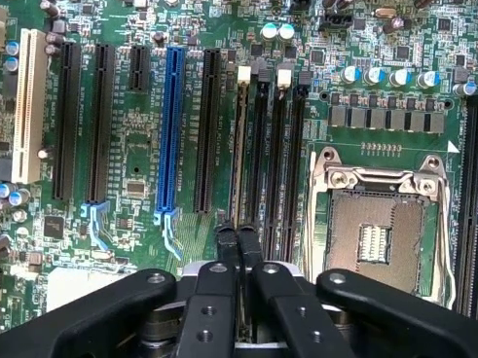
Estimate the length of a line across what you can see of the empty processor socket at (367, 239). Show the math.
Actual size ≈ 4.8 cm
Opposite edges: (329, 236), (419, 244)
Size in the image = sqrt((419 - 329)^2 + (244 - 236)^2) = 90 px
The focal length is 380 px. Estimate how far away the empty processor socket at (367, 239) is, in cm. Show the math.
Distance = focal length * actual size / size in the image = 380 * 4.8 / 90 = 20.3 cm
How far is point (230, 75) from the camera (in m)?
0.21
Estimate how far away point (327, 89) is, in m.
0.21
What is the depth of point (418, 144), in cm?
20.7
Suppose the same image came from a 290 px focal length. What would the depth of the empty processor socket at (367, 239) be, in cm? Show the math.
Distance = focal length * actual size / size in the image = 290 * 4.8 / 90 = 15.5 cm
